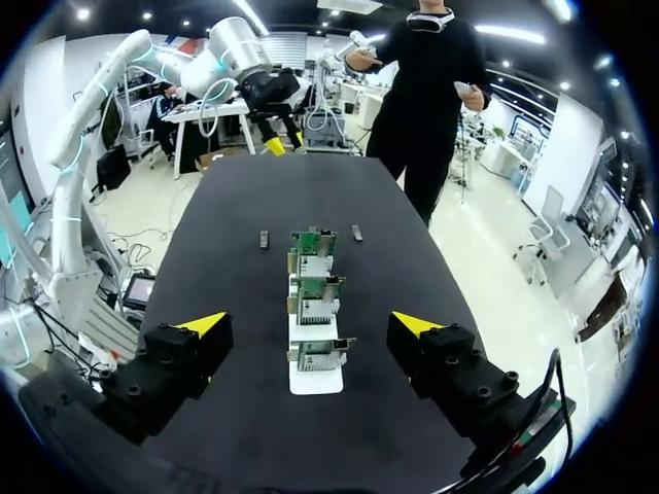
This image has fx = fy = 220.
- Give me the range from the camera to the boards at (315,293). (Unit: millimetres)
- about 259 millimetres
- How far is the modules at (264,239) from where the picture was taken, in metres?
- about 0.479 metres
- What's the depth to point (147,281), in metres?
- about 0.779 metres
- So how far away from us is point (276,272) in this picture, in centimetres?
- about 42.4 centimetres
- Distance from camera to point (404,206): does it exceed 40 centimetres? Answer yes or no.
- yes
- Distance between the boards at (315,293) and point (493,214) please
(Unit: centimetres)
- about 294.5 centimetres
